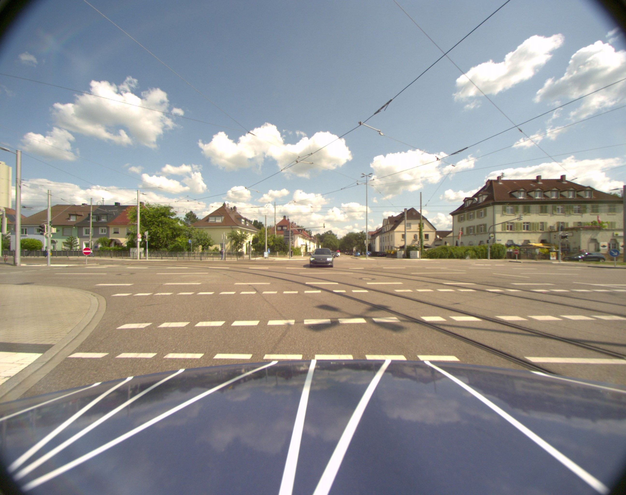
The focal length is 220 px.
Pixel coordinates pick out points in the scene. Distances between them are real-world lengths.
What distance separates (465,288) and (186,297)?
10.2m

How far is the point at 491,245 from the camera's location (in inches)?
1361

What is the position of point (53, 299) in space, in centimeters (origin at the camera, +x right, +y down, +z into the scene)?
(-858, 163, 723)

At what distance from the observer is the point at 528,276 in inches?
460

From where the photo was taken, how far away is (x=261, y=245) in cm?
4401

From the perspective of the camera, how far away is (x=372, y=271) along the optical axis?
14.5 metres

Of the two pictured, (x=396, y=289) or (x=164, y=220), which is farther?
(x=164, y=220)

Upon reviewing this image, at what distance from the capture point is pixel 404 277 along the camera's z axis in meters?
11.8

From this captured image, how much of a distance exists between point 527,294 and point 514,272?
804cm

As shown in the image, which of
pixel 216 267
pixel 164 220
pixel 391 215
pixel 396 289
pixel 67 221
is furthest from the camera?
pixel 391 215

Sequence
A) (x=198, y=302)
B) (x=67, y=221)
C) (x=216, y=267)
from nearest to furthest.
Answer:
(x=198, y=302), (x=216, y=267), (x=67, y=221)

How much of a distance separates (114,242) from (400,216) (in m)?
69.6

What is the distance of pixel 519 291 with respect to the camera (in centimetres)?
788

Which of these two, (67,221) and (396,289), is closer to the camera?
(396,289)

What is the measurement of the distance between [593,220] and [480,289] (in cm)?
5324

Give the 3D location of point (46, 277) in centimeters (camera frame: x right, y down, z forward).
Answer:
(-1474, 152, 1208)

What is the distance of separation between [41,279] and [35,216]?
55.9 metres

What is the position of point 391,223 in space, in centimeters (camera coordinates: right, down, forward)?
(2247, -766, 6392)

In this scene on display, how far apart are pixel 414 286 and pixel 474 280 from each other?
3.71 metres

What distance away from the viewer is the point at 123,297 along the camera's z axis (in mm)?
7631

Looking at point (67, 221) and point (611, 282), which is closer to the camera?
point (611, 282)

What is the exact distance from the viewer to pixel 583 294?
7472mm

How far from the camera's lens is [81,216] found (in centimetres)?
4564
